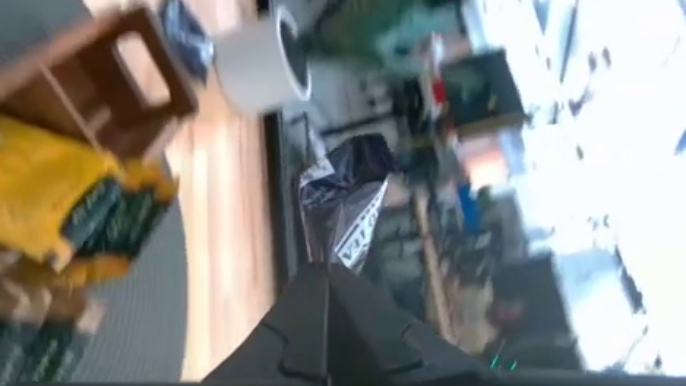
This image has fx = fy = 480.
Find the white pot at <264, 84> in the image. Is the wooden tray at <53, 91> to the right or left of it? left
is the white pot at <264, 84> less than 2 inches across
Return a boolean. False
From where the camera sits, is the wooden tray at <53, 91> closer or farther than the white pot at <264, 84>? closer
